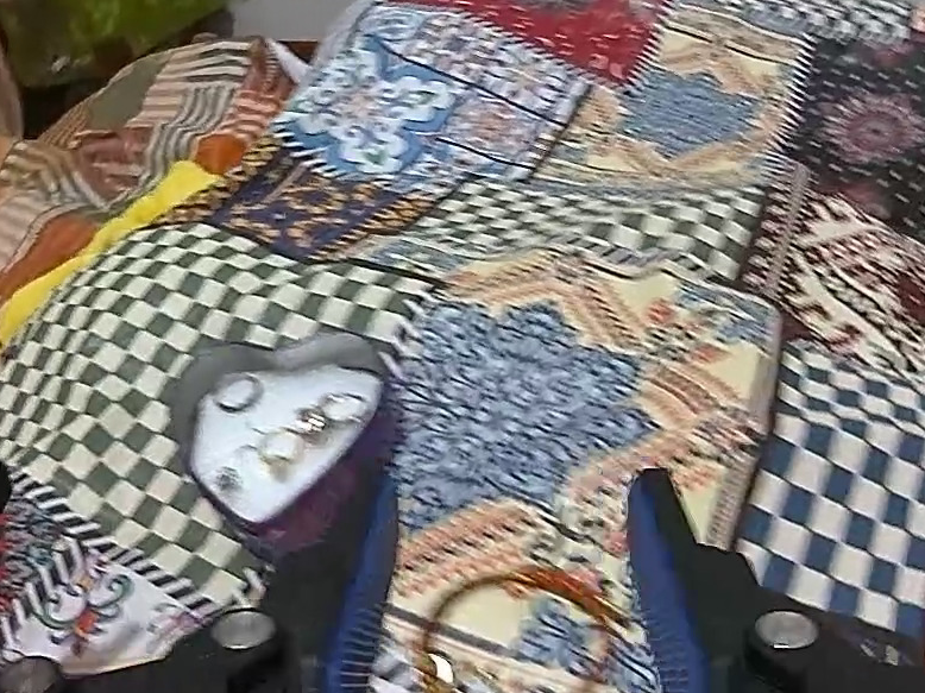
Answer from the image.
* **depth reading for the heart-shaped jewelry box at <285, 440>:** 11.7 inches.
